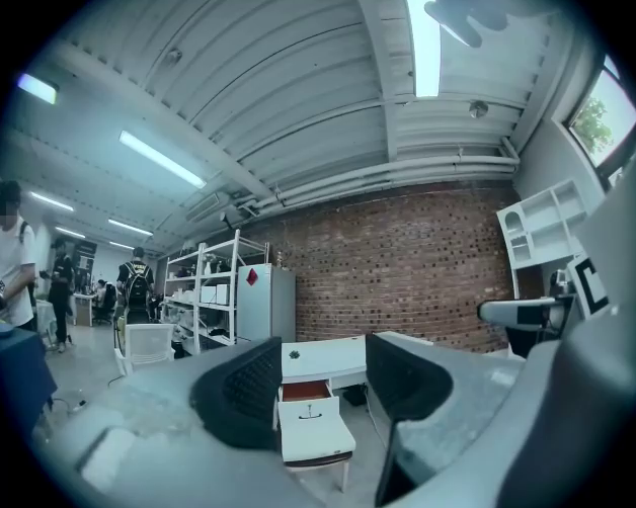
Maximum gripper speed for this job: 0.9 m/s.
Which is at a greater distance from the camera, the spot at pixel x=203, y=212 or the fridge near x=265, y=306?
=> the spot at pixel x=203, y=212
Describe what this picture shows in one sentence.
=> A wide fisheye view, past the dark jaws of a gripper, shows a large workspace with a white desk with an open drawer, a brick wall, shelves, a fridge and several people off to the left.
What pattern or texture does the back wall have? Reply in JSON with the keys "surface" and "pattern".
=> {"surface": "back wall", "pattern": "rows of brown bricks"}
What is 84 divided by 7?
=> 84 divided by 7 is 12.
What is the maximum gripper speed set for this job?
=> 0.9 m/s
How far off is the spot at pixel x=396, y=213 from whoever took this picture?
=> ~1.69 m
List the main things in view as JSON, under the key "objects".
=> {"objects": ["gripper jaws", "white desk", "open drawer", "fridge", "metal shelving rack", "white chair", "people", "ceiling lights", "window", "white wall shelf"]}
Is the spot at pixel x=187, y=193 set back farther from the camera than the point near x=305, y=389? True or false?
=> true
